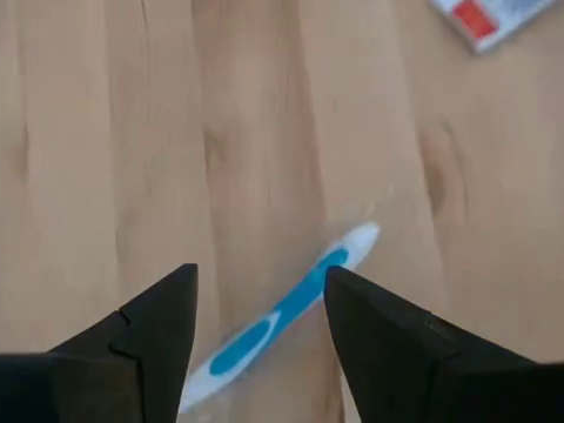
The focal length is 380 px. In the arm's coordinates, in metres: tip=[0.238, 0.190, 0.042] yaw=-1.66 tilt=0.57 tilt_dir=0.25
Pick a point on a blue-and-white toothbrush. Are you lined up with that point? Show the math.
Blue-and-white toothbrush: pixel (225, 366)
Going straight down, the gripper lands at: (284, 279)
Gap right in the picture ≈ -0.023 m
Gap up in the picture ≈ -0.033 m
Picture right, in the arm's axes = (cos(yaw), sin(yaw)) = (cos(-1.66), sin(-1.66)) = (-0.089, -0.996)
Picture up, in the arm's axes = (-sin(yaw), cos(yaw)) = (0.996, -0.089)
Move = gap right * picture right + gap up * picture up = -0.023 * (-0.089, -0.996) + (-0.033) * (0.996, -0.089) = (-0.031, 0.026) m
New position = tip + move = (0.238, 0.190) + (-0.031, 0.026) = (0.207, 0.216) m
Distance to move = sqrt((-0.031)^2 + 0.026^2) = 0.040 m
Lined up (within 0.02 m)? 0.040 >= 0.02, so no
